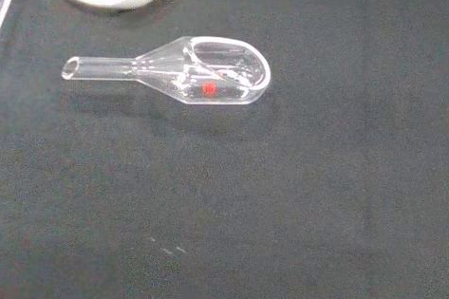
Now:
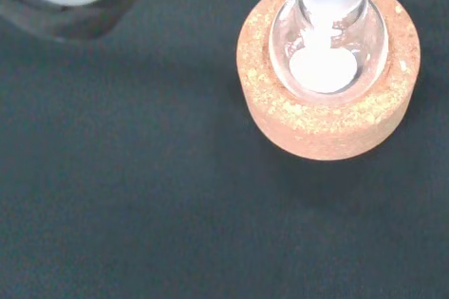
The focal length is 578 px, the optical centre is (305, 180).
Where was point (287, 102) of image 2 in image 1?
out of view
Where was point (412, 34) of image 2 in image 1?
out of view
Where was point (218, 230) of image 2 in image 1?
out of view
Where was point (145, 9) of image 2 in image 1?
out of view
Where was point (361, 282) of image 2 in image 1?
out of view
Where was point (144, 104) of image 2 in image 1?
out of view
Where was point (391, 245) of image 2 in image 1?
out of view
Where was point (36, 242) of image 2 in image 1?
out of view
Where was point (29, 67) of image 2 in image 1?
out of view
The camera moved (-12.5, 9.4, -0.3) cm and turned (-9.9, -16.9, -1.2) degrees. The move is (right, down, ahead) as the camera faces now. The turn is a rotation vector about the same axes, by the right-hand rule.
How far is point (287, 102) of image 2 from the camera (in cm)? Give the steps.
In image 1: out of view, so can't triangulate
Depth by eye ≈ 24.1 cm
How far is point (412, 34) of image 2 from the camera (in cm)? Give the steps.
In image 1: out of view, so can't triangulate
Depth by eye ≈ 25.0 cm
